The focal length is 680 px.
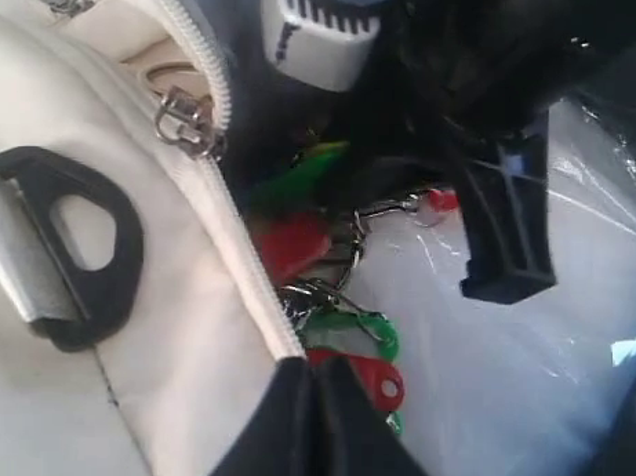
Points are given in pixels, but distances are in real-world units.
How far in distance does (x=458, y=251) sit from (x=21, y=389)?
0.189m

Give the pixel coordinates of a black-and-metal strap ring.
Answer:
[73,236]

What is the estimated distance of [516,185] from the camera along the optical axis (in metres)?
0.169

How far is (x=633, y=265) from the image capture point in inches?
11.63

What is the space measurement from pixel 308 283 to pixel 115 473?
0.127 meters

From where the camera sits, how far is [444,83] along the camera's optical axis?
17.2cm

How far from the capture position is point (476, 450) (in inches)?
9.96

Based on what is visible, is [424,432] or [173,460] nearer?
[173,460]

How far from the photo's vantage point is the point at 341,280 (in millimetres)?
267

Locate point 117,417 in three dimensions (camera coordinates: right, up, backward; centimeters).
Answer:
(-4.5, -4.0, -15.4)

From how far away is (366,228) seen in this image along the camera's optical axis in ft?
0.930

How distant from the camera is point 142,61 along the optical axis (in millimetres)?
310

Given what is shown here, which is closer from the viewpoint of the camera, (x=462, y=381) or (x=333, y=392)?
(x=333, y=392)

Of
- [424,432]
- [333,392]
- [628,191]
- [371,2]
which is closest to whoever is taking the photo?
[333,392]

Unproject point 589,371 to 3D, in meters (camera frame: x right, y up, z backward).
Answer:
(0.105, -0.052, -0.269)

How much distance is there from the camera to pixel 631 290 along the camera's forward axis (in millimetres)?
289

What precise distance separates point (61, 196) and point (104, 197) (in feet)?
0.033
